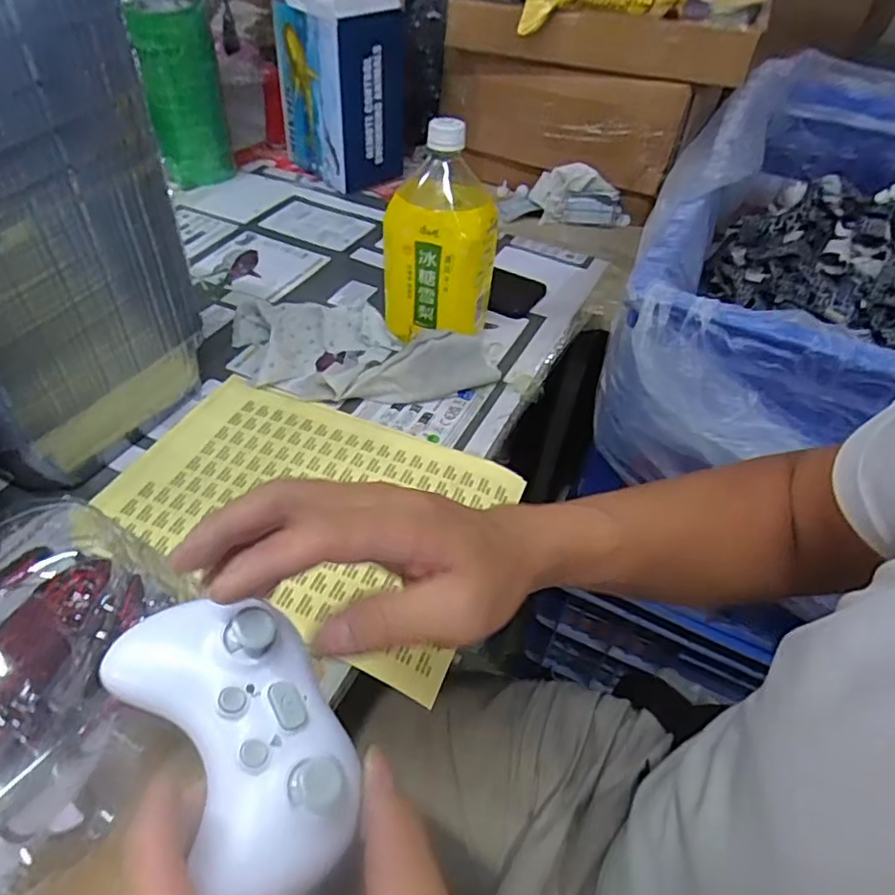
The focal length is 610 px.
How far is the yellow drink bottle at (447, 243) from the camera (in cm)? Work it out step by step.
Edges: (440, 116), (440, 330)
Actual size ≈ 20.2 cm
Size in pixels = 330 - 116 = 214 px
Distance from the camera = focal length · actual size / size in pixels = 610 · 20.2 / 214 = 57.6 cm
